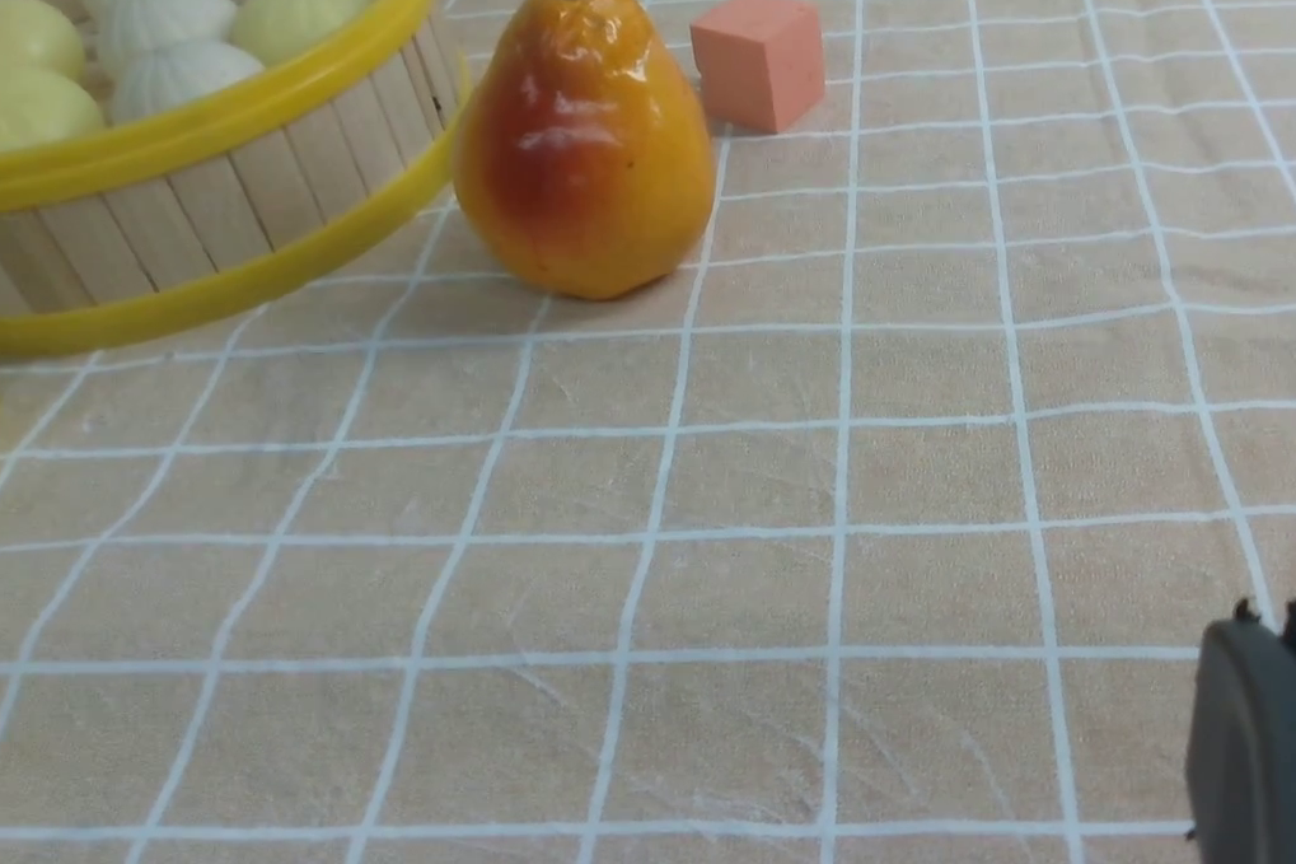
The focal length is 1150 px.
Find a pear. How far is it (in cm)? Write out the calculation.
Location: (585, 140)
Edges: (503, 31), (660, 278)
Size in the image = sqrt((660 - 503)^2 + (278 - 31)^2) = 293 px
Real size: about 8.5 cm
Depth = focal length * real size / size in the image = 1150 * 8.5 / 293 = 33.4 cm
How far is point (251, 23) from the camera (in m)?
0.413
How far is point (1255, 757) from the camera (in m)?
0.088
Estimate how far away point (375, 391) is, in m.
0.344
